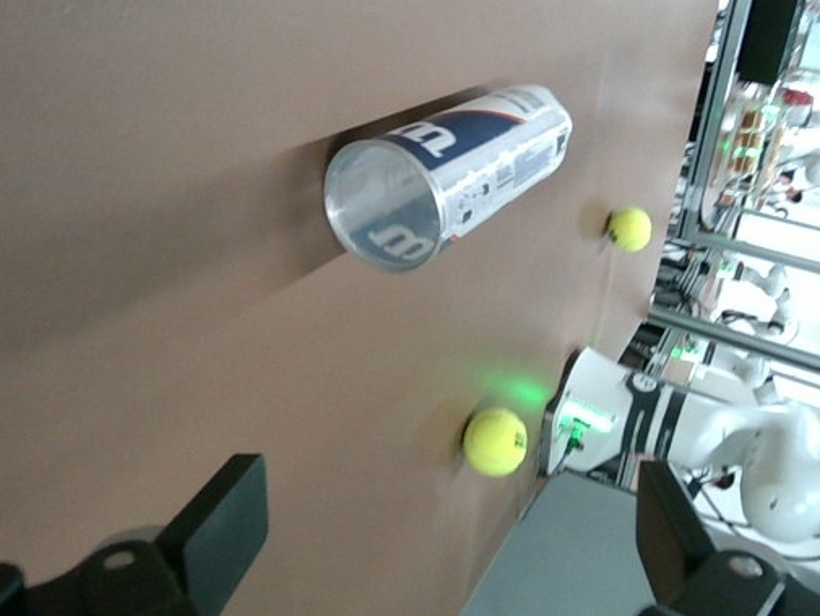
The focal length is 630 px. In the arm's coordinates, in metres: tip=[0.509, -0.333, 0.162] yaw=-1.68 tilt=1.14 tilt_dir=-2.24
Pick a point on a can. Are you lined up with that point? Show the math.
Can: at (410, 189)
Spot straight below the gripper: (63, 313)
Error right in the image ≈ 0.153 m
Error up in the image ≈ -0.010 m (as if seen from straight overhead; perspective puts the point's pixel above the landing spot)
Image right, in the arm's axes = (cos(yaw), sin(yaw)) = (cos(-1.68), sin(-1.68)) = (-0.109, -0.994)
Image up, in the arm's axes = (-sin(yaw), cos(yaw)) = (0.994, -0.109)
Move = error right · image right + error up · image up = 0.153 · (-0.109, -0.994) + (-0.010) · (0.994, -0.109) = (-0.027, -0.151) m
New position = tip + move = (0.509, -0.333) + (-0.027, -0.151) = (0.482, -0.484) m
Distance to move = √((-0.027)² + (-0.151)²) = 0.153 m
Lined up (within 0.02 m)? 0.153 ≥ 0.02, so no
